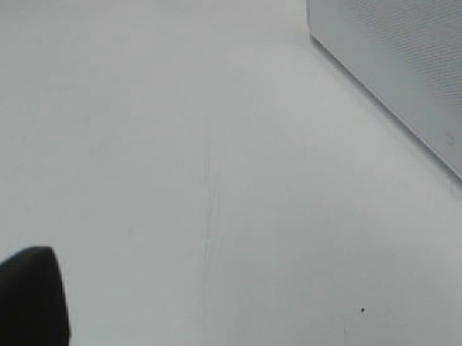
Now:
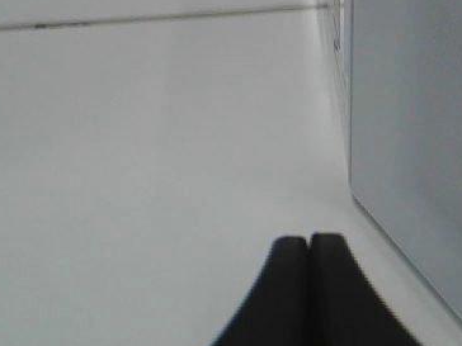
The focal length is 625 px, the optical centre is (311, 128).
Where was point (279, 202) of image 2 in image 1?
[253, 44]
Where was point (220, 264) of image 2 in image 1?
[208, 83]
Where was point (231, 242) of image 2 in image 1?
[216, 70]
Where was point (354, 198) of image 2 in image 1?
[311, 36]
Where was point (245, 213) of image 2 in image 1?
[226, 51]
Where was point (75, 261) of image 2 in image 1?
[95, 83]
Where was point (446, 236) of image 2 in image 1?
[373, 42]
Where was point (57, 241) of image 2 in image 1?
[80, 70]
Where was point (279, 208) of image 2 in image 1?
[253, 48]
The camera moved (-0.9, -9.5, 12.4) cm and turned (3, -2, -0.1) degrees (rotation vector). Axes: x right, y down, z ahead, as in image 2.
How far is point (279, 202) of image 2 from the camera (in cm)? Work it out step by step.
Match in image 1: (253, 44)
Lens distortion: small
Corrected for the turn = (253, 44) rotated by (-3, 2, 0.1) degrees = (275, 77)
Disparity in y = 77 − 202 = -125 px
Pixels from centre = 77 − 128 = -51 px
Depth = (focal length × move down − pixels from centre × move ahead) ÷ disparity = (625 × (-9.5) − (-51) × 12.4) ÷ (-125) = (-5937.5 − (-632.4)) ÷ (-125) = -5305.1 ÷ (-125) = 42.4 cm
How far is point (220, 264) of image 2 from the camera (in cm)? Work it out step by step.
Match in image 1: (208, 83)
Lens distortion: small
Corrected for the turn = (208, 83) rotated by (-3, 2, 0.1) degrees = (231, 116)
Disparity in y = 116 − 264 = -148 px
Pixels from centre = 116 − 128 = -12 px
Depth = (focal length × move down − pixels from centre × move ahead) ÷ disparity = (625 × (-9.5) − (-12) × 12.4) ÷ (-148) = (-5937.5 − (-148.8)) ÷ (-148) = -5788.7 ÷ (-148) = 39.1 cm
